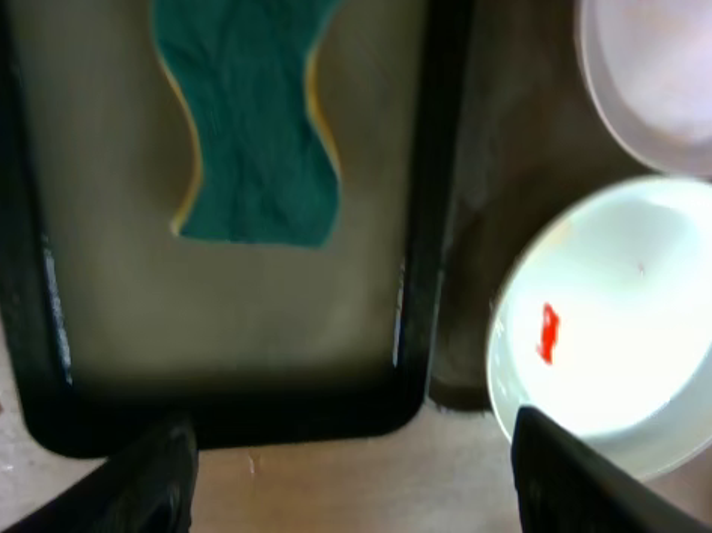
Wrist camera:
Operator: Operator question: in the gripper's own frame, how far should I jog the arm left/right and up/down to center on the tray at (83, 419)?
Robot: Go 14.0 centimeters left and 10.9 centimeters down.
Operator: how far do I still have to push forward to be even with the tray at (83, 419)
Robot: 11.6 centimeters more.
